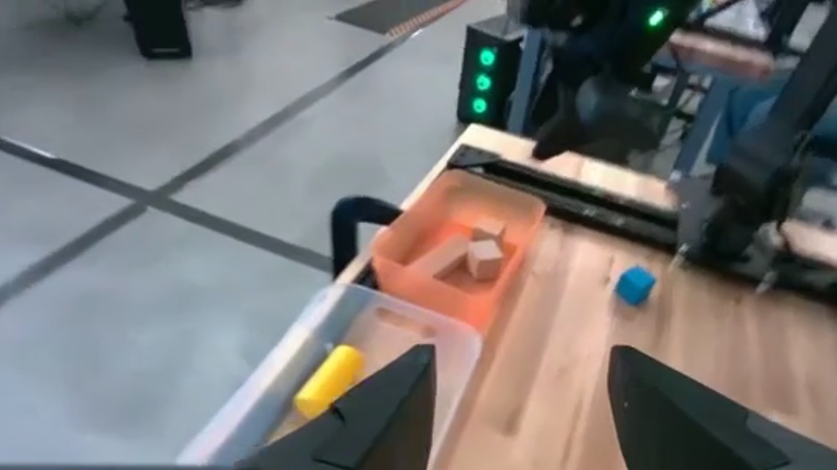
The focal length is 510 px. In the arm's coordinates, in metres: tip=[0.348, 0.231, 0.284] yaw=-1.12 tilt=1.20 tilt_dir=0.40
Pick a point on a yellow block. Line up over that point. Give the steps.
Yellow block: pixel (332, 380)
Going straight down, the gripper lands: below the picture
Error right in the picture ≈ -0.106 m
Error up in the picture ≈ 0.188 m
Picture right, in the arm's axes = (cos(yaw), sin(yaw)) = (cos(-1.12), sin(-1.12)) = (0.436, -0.900)
Picture up, in the arm's axes = (-sin(yaw), cos(yaw)) = (0.900, 0.436)
Move = error right · picture right + error up · picture up = -0.106 · (0.436, -0.900) + 0.188 · (0.900, 0.436) = (0.123, 0.177) m
New position = tip + move = (0.348, 0.231) + (0.123, 0.177) = (0.471, 0.408) m
Length of the move = √(0.123² + 0.177²) = 0.216 m
Lined up before moving (within 0.02 m)? 0.216 ≥ 0.02, so no
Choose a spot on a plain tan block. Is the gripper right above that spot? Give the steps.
Plain tan block: pixel (442, 260)
Going straight down, the gripper lands: below the picture
Error right in the picture ≈ -0.025 m
Error up in the picture ≈ 0.342 m
Picture right, in the arm's axes = (cos(yaw), sin(yaw)) = (cos(-1.12), sin(-1.12)) = (0.436, -0.900)
Picture up, in the arm's axes = (-sin(yaw), cos(yaw)) = (0.900, 0.436)
Move = error right · picture right + error up · picture up = -0.025 · (0.436, -0.900) + 0.342 · (0.900, 0.436) = (0.297, 0.172) m
New position = tip + move = (0.348, 0.231) + (0.297, 0.172) = (0.645, 0.403) m
Length of the move = √(0.297² + 0.172²) = 0.343 m
Lined up (within 0.02 m)? 0.343 ≥ 0.02, so no
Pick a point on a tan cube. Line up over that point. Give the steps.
Tan cube: pixel (484, 249)
Going straight down, the gripper lands: below the picture
Error right in the picture ≈ 0.018 m
Error up in the picture ≈ 0.368 m
Picture right, in the arm's axes = (cos(yaw), sin(yaw)) = (cos(-1.12), sin(-1.12)) = (0.436, -0.900)
Picture up, in the arm's axes = (-sin(yaw), cos(yaw)) = (0.900, 0.436)
Move = error right · picture right + error up · picture up = 0.018 · (0.436, -0.900) + 0.368 · (0.900, 0.436) = (0.339, 0.144) m
New position = tip + move = (0.348, 0.231) + (0.339, 0.144) = (0.687, 0.375) m
Length of the move = √(0.339² + 0.144²) = 0.368 m
Lined up before moving (within 0.02 m)? 0.368 ≥ 0.02, so no
